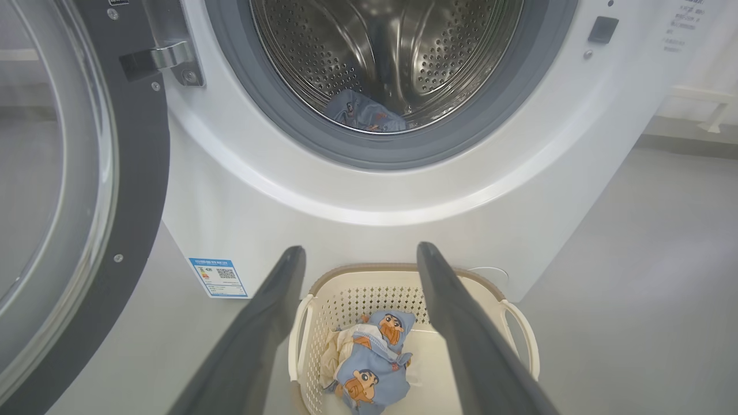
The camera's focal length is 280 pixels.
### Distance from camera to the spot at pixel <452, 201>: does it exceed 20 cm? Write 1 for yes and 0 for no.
1

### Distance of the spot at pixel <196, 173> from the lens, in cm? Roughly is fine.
33 cm.

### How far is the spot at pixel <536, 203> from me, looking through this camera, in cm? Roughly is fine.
37 cm.

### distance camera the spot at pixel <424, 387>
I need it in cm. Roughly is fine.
43 cm.

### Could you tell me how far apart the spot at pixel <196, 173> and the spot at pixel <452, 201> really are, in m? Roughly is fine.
0.32 m.

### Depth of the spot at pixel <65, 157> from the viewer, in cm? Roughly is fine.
16 cm.

